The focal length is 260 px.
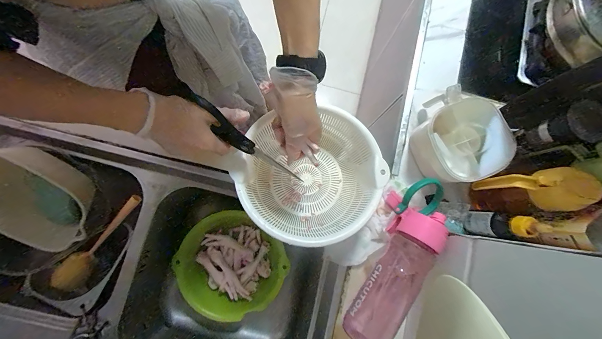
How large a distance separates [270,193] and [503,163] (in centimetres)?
40.7

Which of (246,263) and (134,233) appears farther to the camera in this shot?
(246,263)

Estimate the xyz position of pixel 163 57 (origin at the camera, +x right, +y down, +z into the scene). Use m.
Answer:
(-0.205, -0.166, 0.394)

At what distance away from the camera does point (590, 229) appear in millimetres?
353

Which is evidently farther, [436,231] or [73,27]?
[436,231]

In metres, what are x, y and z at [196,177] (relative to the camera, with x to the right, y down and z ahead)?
(-0.209, 0.016, 0.526)

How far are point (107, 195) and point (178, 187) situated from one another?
170mm

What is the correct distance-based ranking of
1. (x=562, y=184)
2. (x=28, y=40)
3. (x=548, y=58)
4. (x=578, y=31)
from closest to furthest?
(x=28, y=40) → (x=562, y=184) → (x=578, y=31) → (x=548, y=58)

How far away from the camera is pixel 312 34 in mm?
323

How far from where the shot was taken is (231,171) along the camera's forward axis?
1.399 ft

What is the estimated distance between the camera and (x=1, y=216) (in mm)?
532

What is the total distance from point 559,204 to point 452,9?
469 millimetres

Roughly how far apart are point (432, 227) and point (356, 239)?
14.3cm

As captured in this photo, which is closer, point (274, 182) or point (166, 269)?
point (274, 182)

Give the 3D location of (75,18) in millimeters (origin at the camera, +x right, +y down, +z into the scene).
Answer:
(-255, -171, 299)

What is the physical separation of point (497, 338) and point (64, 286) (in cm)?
72.6

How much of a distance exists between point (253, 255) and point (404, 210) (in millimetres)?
393

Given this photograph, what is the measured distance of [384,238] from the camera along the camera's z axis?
0.509 m

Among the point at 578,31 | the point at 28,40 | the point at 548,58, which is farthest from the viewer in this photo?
the point at 548,58

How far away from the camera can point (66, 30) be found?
0.301m

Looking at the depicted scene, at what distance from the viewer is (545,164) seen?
451 millimetres

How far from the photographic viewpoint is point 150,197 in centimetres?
53.5

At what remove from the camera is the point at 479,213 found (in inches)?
18.83
